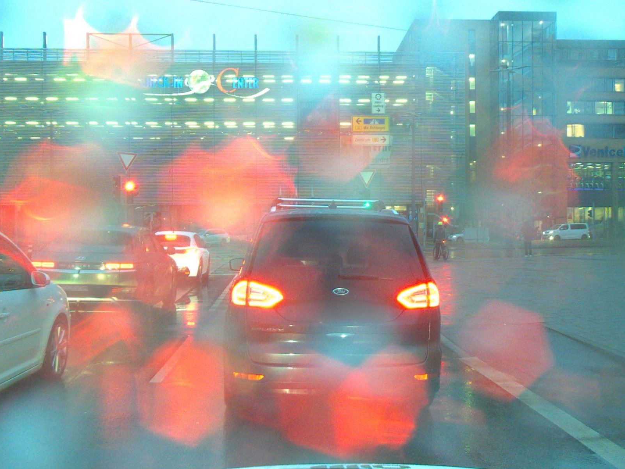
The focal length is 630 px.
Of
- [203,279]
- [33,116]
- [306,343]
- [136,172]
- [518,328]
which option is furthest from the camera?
[33,116]

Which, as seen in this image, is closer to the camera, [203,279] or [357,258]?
[357,258]

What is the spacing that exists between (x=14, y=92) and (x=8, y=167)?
901cm

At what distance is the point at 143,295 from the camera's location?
9.88 metres

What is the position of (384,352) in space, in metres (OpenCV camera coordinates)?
(0.55, 0.85, 4.76)

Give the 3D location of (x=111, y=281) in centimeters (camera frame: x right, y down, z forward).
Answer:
(-309, 70, 977)

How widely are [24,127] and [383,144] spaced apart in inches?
2629

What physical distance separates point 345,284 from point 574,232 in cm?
6824

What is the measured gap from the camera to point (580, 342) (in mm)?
8756

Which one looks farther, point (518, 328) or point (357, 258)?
point (518, 328)

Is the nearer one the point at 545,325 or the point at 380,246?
the point at 380,246

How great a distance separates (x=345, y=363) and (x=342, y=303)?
0.43m

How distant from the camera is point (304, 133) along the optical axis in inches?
1068

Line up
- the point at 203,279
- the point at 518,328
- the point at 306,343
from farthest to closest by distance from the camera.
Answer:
the point at 203,279 > the point at 518,328 > the point at 306,343

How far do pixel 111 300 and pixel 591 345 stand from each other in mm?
7015

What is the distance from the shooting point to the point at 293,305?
4.72m

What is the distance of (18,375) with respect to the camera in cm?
549

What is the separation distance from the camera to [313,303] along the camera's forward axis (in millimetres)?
4761

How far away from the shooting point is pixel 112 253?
385 inches

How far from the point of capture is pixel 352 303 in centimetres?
475

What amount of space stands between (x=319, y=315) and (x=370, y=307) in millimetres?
385

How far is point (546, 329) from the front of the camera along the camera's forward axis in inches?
376

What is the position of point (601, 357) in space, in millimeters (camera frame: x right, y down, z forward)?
(3675, 1484, 7943)
